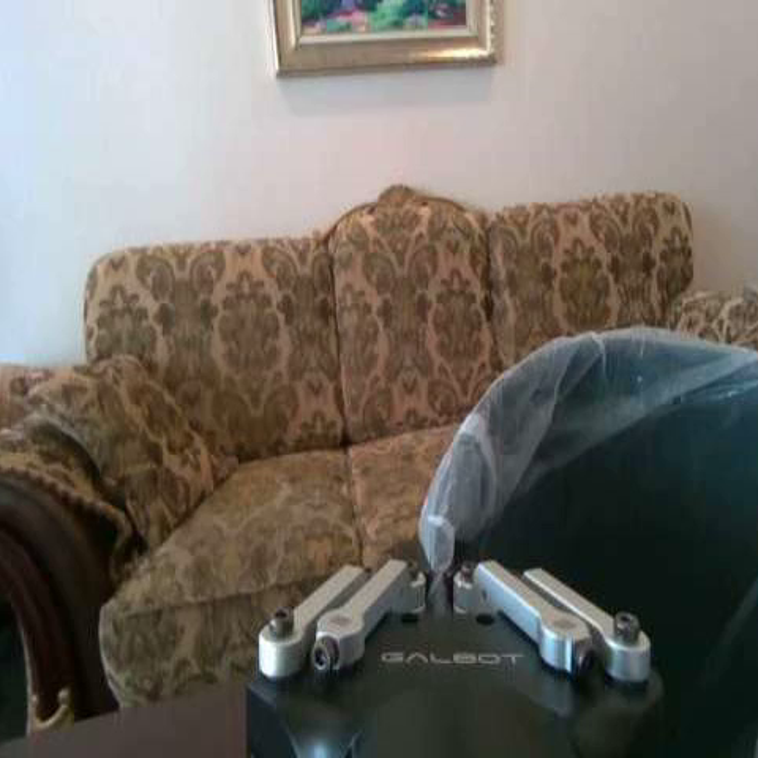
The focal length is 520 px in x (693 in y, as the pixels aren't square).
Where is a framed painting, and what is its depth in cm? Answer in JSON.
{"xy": [319, 35], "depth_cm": 179.9}
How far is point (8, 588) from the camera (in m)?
0.989
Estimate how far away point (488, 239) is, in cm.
174.1
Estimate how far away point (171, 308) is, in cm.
154.3
